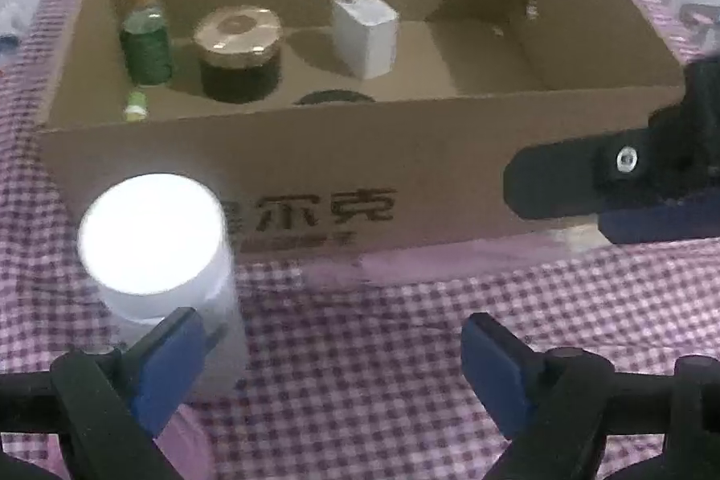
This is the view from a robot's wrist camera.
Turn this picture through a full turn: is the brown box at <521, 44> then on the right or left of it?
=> right
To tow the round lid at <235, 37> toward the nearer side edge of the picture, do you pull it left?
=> yes
